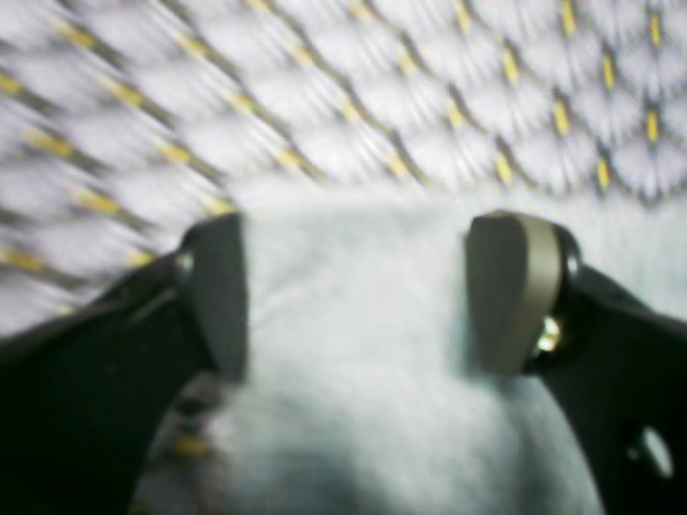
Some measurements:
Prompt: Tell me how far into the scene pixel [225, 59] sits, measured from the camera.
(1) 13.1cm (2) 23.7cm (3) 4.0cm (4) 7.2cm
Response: (1) 13.1cm

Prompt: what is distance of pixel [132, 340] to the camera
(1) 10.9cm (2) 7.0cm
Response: (2) 7.0cm

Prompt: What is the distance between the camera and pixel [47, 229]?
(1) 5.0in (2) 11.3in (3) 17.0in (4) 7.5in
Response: (1) 5.0in

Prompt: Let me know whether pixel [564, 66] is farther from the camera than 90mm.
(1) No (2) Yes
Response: (2) Yes

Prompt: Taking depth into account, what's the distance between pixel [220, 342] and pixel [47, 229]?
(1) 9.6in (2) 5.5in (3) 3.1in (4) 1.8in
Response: (3) 3.1in

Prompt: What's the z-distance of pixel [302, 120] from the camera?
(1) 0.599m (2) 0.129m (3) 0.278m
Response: (2) 0.129m

